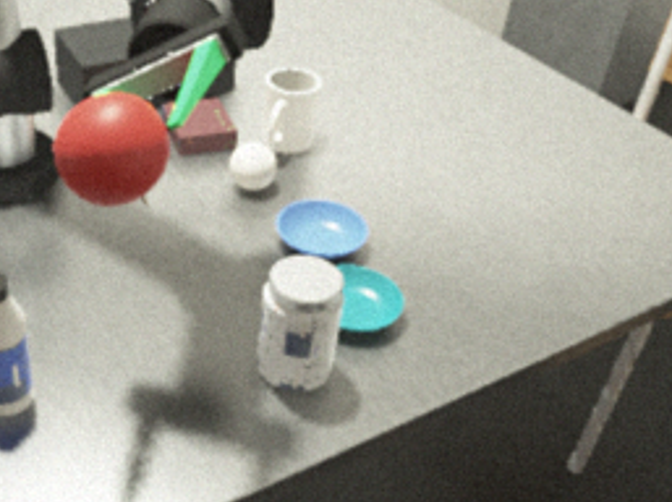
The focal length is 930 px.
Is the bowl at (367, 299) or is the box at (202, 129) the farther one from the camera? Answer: The box is the farther one.
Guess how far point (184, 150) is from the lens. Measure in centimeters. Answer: Around 118.6 centimetres.
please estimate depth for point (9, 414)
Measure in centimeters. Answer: That's 81.4 centimetres.
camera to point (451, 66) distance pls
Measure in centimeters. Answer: Roughly 147.0 centimetres from the viewpoint.
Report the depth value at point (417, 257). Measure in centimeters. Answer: About 108.2 centimetres from the camera.
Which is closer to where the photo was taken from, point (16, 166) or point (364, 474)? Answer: Point (16, 166), I think.
